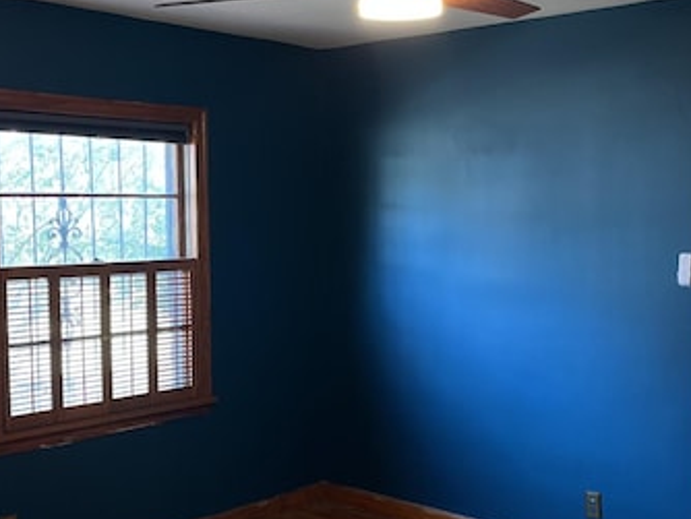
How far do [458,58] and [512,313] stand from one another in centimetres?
121

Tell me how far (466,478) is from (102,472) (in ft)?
5.62

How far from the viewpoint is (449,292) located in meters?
4.74

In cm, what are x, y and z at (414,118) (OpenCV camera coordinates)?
(34, -69, 484)

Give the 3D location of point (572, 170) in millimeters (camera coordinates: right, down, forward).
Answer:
(981, -383, 4270)

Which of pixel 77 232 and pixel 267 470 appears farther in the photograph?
pixel 267 470

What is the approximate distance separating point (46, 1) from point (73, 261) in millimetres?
1063

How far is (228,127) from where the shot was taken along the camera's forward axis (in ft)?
15.7

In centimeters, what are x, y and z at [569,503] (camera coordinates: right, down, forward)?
(100, 109, 433)

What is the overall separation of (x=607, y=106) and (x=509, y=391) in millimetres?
1353

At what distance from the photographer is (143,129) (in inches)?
173

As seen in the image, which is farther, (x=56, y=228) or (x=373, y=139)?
(x=373, y=139)

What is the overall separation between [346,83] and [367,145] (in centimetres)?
35

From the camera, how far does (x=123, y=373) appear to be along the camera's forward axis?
172 inches

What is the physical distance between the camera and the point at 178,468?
458cm

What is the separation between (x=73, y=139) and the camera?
13.7 feet

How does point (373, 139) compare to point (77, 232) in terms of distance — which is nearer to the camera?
point (77, 232)

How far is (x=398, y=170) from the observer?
494 centimetres

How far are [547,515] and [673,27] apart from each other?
2171 millimetres

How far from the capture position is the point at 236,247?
4.85 meters

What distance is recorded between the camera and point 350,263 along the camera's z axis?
5.17 meters
